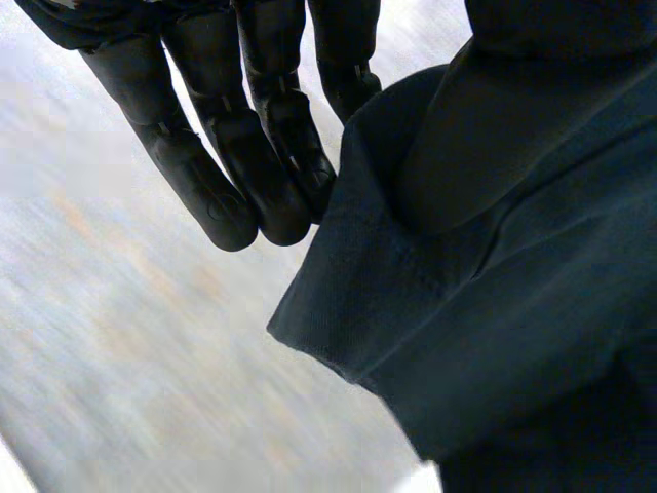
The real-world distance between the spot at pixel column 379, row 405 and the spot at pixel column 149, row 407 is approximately 0.316 meters.
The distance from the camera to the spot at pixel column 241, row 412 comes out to 0.552 meters.
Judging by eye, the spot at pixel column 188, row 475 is 0.535 meters from the camera.
